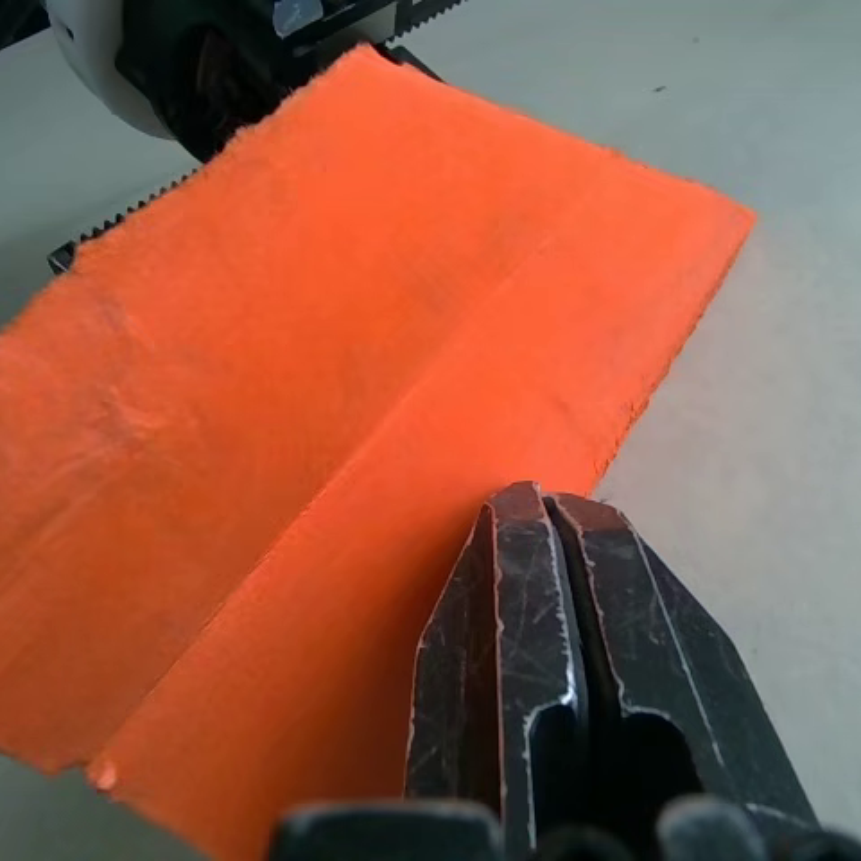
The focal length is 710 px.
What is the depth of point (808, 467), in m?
0.107
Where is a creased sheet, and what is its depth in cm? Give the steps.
Pixel: (338, 361)
Endpoints: (42, 767), (476, 98)
Span in pixels = √((476 - 42)² + (767 - 98)²) = 797 px
Physical span ≈ 13.2 cm
Depth = focal length · physical span / span in pixels = 710 · 13.2 / 797 = 11.8 cm
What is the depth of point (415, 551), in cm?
10.0
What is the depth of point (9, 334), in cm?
9.9
